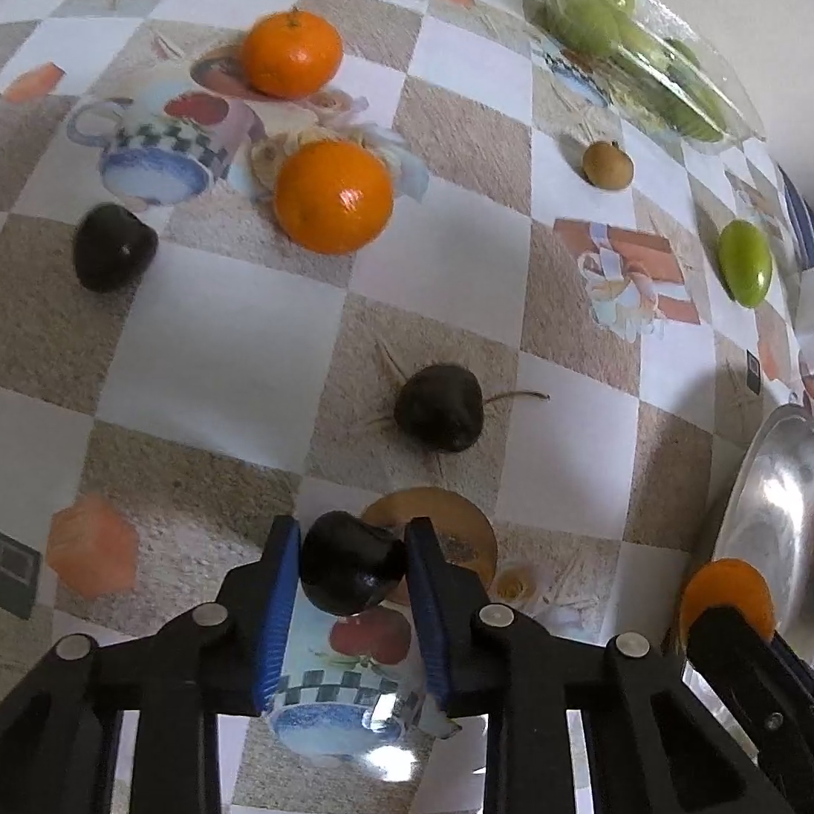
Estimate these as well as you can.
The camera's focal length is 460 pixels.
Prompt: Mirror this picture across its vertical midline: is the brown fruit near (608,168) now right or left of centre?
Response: left

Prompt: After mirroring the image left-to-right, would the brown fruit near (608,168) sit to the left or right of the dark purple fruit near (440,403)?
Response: left

